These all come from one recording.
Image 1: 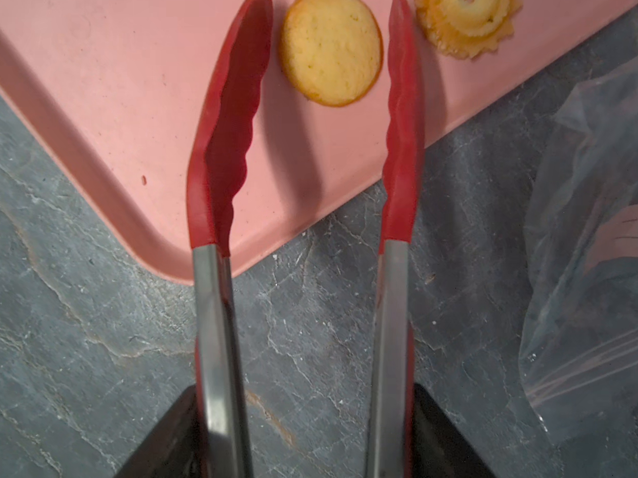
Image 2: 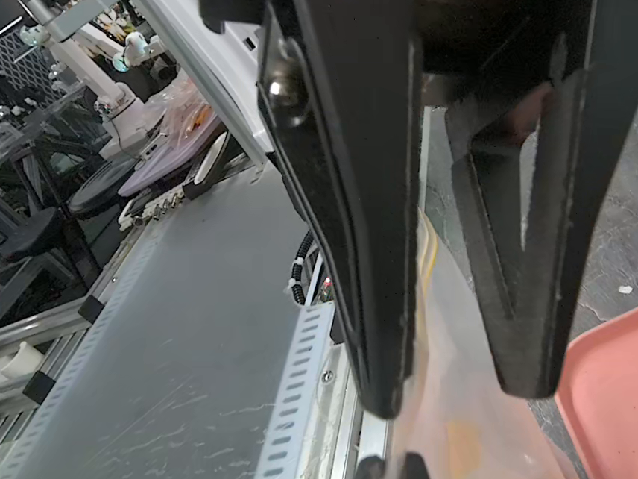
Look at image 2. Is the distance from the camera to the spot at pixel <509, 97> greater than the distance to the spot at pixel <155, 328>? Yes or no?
no
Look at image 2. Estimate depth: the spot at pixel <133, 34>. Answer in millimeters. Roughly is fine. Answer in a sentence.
The depth at the spot at pixel <133, 34> is 1234 mm.
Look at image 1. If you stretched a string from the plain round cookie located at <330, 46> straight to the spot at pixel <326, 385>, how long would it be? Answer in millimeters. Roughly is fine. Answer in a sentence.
The distance from the plain round cookie located at <330, 46> to the spot at pixel <326, 385> is 157 mm.
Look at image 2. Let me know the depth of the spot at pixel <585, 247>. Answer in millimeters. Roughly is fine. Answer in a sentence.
The depth of the spot at pixel <585, 247> is 91 mm.
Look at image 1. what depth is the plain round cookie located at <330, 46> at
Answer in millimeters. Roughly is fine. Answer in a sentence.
The distance from the camera to the plain round cookie located at <330, 46> is 133 mm.
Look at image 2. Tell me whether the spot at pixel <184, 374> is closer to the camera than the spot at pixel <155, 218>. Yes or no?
yes
